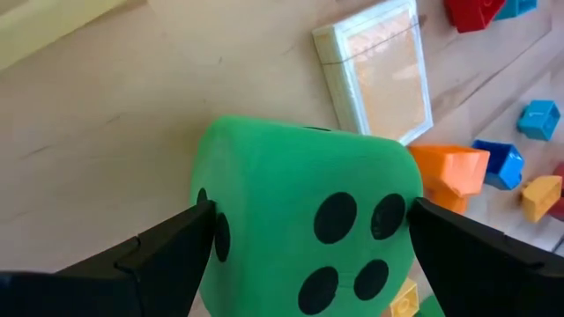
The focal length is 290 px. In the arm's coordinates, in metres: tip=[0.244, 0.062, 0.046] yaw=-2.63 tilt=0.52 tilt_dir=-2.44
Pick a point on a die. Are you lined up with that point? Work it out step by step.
Die: at (307, 219)
Spot straight below the gripper: (310, 211)
Error right in the image: about -0.016 m
Error up in the image: about 0.009 m, ignoring height (the point only appears below the landing spot because of the viewpoint)
Image right, in the arm's axes = (cos(yaw), sin(yaw)) = (cos(-2.63), sin(-2.63)) = (-0.872, -0.490)
Image up, in the arm's axes = (-sin(yaw), cos(yaw)) = (0.490, -0.872)
Move = error right * image right + error up * image up = -0.016 * (-0.872, -0.490) + 0.009 * (0.490, -0.872) = (0.018, 0.000) m
Target = tip + move = (0.244, 0.062) + (0.018, 0.000) = (0.262, 0.062) m
Length of the move = sqrt(0.018^2 + 0.000^2) = 0.018 m
Lined up (within 0.02 m)? 0.018 < 0.02, so yes
